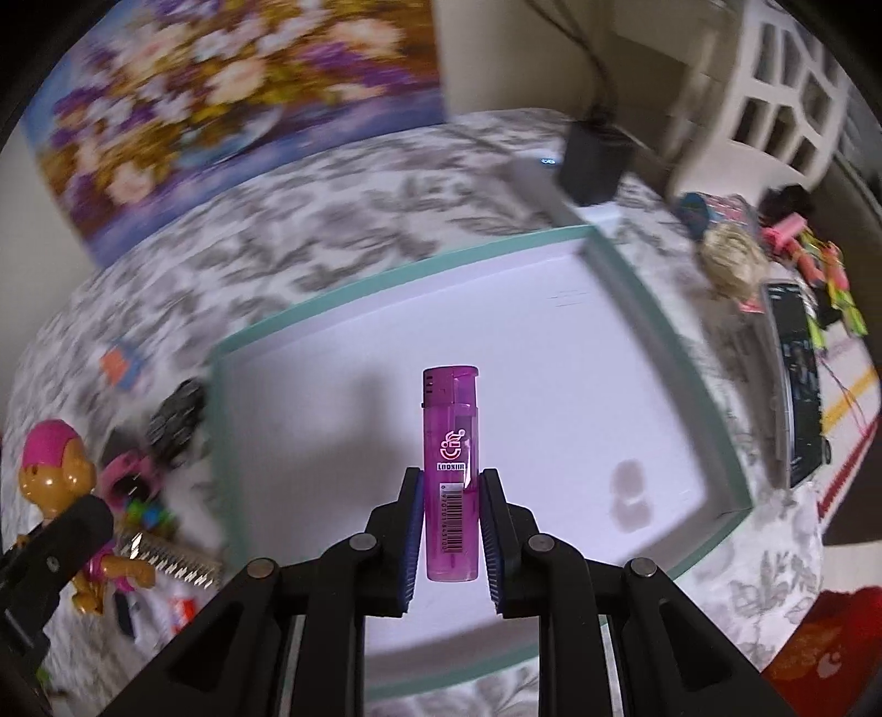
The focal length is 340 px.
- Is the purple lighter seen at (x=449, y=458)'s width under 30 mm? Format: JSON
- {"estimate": true}
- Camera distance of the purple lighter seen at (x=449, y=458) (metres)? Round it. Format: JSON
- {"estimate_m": 0.11}
